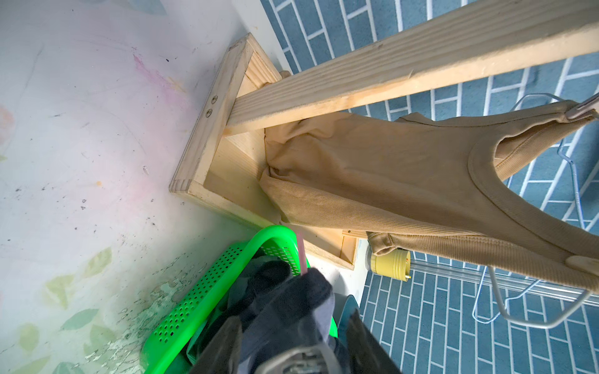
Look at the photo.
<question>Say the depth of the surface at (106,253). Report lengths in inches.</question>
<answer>9.1</answer>
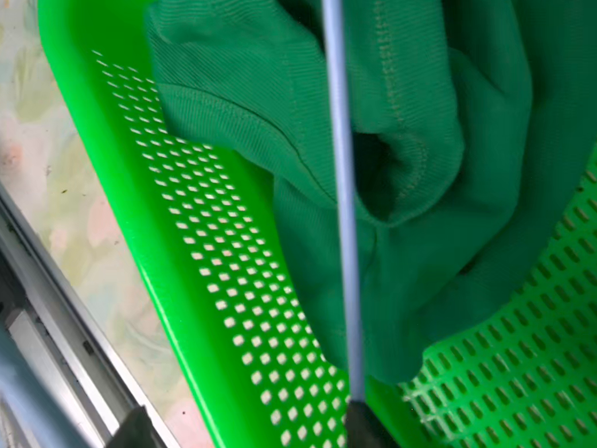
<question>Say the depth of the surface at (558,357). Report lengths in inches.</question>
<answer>8.0</answer>
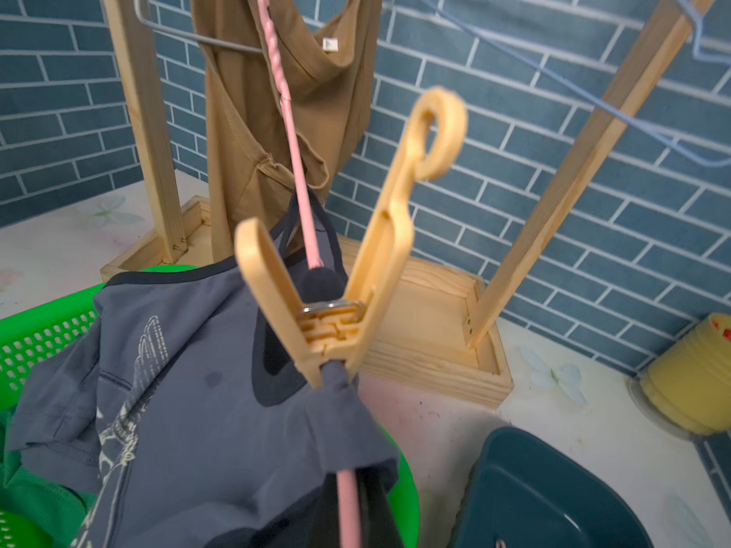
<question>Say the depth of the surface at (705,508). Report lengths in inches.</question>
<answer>16.9</answer>
